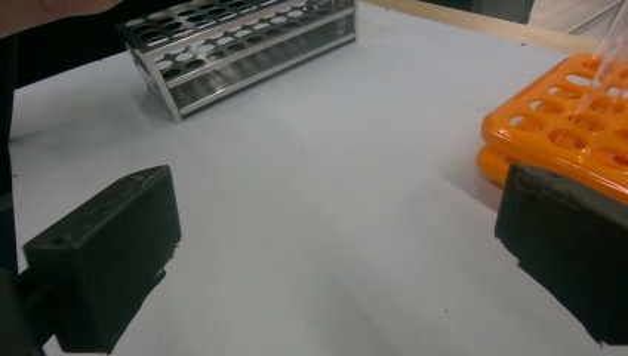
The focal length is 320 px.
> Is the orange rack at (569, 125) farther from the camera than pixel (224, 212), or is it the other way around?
I think pixel (224, 212).
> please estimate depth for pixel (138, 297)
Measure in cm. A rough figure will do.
Looks like 7 centimeters.
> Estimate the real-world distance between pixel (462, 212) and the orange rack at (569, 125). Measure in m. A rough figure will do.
I'd say 0.08 meters.
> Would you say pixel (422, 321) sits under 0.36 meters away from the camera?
yes
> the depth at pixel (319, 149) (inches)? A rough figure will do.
Somewhere near 11 inches.
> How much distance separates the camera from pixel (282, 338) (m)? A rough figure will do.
Looks like 0.17 meters.
